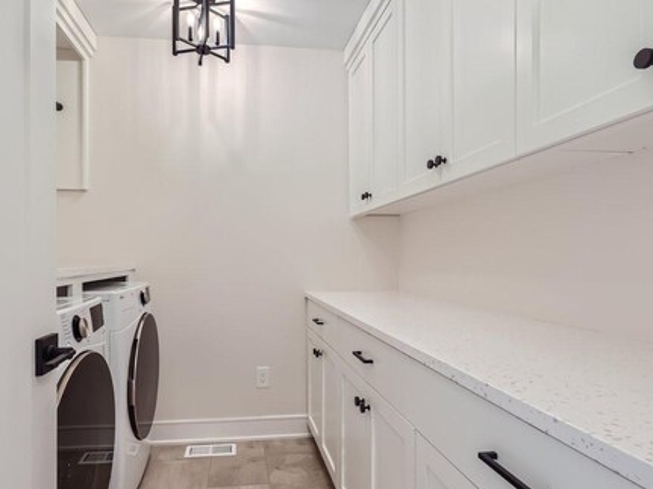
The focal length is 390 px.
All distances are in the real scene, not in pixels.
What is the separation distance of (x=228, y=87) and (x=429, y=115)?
54.6 inches

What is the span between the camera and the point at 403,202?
6.43ft

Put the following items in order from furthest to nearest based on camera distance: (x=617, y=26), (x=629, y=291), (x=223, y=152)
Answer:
1. (x=223, y=152)
2. (x=629, y=291)
3. (x=617, y=26)

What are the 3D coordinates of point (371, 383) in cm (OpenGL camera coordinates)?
(14, -44, -124)

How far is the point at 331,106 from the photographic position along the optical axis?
2529 mm

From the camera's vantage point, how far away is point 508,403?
0.62 metres

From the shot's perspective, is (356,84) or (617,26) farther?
(356,84)

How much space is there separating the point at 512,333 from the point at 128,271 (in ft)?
6.06

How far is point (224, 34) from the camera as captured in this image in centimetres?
213

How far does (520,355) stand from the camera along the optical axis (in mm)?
882

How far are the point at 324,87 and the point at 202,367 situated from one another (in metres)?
1.89

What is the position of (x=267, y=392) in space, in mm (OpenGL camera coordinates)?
(-374, -915, -2356)

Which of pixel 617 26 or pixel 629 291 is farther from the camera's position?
pixel 629 291

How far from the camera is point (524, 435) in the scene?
23.3 inches

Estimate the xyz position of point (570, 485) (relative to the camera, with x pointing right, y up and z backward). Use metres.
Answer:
(0.30, -0.30, -0.51)

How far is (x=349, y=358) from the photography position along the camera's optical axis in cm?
151

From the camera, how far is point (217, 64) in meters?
2.37

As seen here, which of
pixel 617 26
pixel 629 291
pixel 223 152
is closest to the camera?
pixel 617 26

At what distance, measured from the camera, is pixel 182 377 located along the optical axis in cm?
225

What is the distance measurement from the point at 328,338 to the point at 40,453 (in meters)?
1.29

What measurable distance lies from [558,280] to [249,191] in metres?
1.68

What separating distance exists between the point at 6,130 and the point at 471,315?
56.1 inches

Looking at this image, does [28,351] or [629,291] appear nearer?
[28,351]
